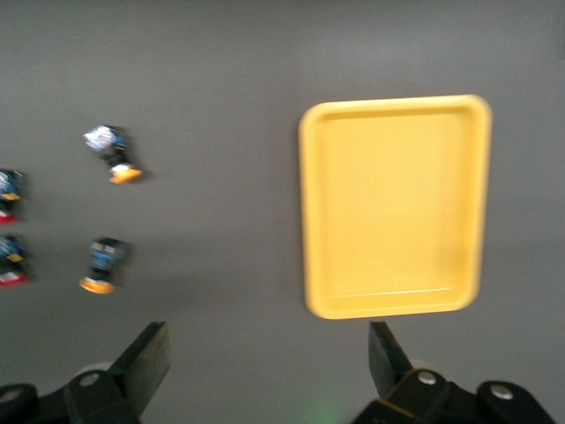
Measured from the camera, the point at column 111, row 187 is 52 cm away.
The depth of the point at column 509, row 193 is 53 cm.
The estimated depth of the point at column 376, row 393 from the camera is 62 cm.
